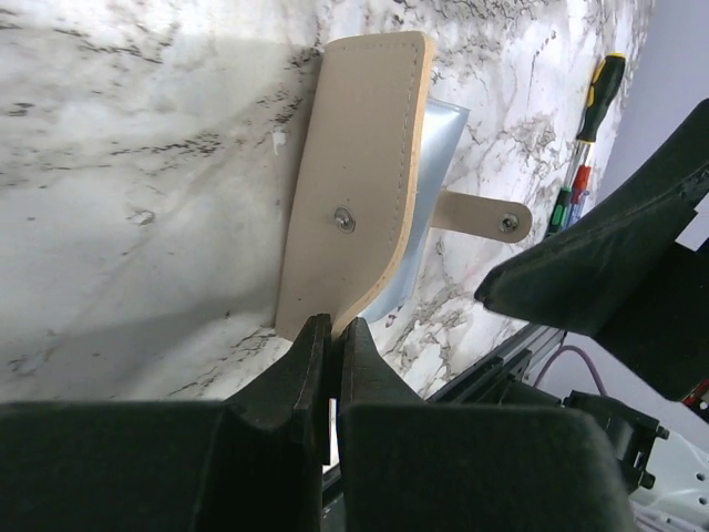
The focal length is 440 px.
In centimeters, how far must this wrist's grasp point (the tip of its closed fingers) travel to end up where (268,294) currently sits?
3.3

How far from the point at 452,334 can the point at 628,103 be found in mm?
503

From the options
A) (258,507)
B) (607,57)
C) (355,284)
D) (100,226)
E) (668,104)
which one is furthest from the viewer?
(668,104)

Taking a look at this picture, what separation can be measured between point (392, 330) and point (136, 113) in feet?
0.589

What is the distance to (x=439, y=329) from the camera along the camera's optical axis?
12.18 inches

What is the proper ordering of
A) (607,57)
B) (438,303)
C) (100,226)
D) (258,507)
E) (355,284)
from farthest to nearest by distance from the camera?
1. (607,57)
2. (438,303)
3. (355,284)
4. (100,226)
5. (258,507)

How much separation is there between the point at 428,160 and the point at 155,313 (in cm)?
11.8

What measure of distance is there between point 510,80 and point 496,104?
0.022m

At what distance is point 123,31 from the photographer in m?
0.101

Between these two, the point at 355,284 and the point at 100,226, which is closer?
the point at 100,226

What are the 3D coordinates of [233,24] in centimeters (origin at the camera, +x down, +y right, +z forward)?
(-7.0, -3.5, 12.2)

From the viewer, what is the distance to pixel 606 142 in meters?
0.572

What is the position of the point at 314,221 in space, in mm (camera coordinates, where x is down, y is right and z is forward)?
(-17, -15, 145)

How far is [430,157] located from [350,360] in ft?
0.352

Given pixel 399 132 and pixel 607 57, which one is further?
pixel 607 57

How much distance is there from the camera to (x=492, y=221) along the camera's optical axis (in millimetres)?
208

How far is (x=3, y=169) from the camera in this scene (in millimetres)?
91

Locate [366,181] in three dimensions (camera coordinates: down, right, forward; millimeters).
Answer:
(-26, 2, 126)

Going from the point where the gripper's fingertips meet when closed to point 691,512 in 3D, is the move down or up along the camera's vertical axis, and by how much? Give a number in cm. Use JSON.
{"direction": "down", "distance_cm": 17.6}

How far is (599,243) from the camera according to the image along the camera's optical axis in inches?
5.74

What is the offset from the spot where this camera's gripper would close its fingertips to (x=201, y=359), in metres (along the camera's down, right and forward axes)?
(0.012, -0.047, 0.000)

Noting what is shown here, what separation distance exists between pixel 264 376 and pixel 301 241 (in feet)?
0.226

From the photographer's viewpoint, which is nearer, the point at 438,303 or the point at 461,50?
the point at 461,50

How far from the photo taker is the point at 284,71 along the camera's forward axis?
14.0cm

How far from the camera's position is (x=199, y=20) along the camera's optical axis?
11.4cm

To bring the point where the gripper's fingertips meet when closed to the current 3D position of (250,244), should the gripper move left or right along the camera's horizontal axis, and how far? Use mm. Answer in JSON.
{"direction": "left", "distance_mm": 31}

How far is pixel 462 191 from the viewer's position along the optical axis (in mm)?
270
